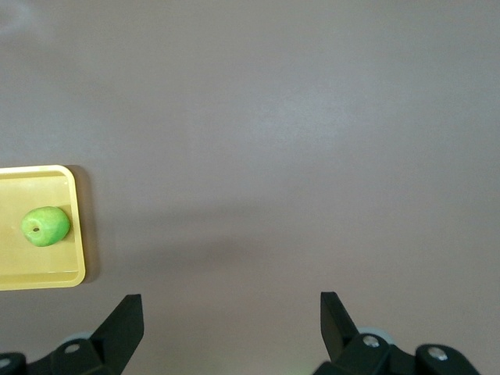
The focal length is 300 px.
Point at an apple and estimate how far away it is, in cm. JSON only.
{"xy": [45, 224], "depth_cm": 59.0}
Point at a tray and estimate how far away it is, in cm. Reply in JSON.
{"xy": [28, 187], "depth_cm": 65.1}
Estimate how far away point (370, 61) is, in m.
0.608
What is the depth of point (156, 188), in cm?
64.9
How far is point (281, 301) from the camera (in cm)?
66.7
